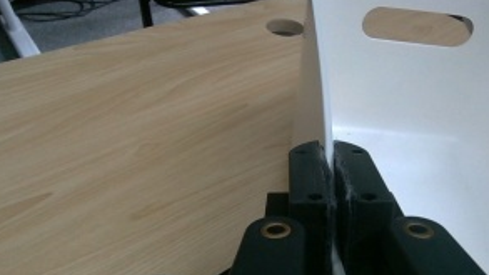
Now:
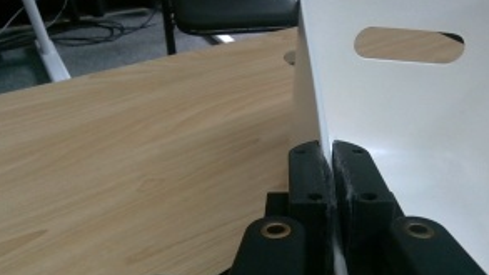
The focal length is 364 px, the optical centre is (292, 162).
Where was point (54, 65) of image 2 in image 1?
[22, 42]
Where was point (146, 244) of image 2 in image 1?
[148, 201]
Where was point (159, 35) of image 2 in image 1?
[132, 9]
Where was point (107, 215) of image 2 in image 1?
[109, 178]
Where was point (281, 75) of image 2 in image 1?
[265, 44]
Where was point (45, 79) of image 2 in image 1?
[14, 56]
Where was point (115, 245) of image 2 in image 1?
[120, 204]
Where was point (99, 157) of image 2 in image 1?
[94, 125]
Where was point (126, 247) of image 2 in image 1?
[130, 205]
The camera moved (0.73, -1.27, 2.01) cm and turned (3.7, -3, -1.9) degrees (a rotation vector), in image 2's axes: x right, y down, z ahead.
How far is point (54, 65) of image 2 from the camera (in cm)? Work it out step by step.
In image 1: (22, 42)
Lens distortion: small
Without the rotation = (22, 42) rotated by (-3.7, 3, 1.9) degrees = (59, 63)
Shift in x = 59 - 54 = 5 px, too small to triangulate
Estimated depth: about 146.6 cm
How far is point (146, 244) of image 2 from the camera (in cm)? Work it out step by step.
In image 1: (148, 201)
Lens distortion: small
Without the rotation = (148, 201) rotated by (-3.7, 3, 1.9) degrees = (167, 220)
Shift in y = 220 - 244 = -24 px
Pixels from centre = 220 - 162 = 58 px
Depth = (focal length * move down - pixels from centre * move ahead) / shift = (364 * (-1.27) - 58 * 2.01) / (-24) = (-462.28 - 116.58) / (-24) = -578.86 / (-24) = 24.1 cm
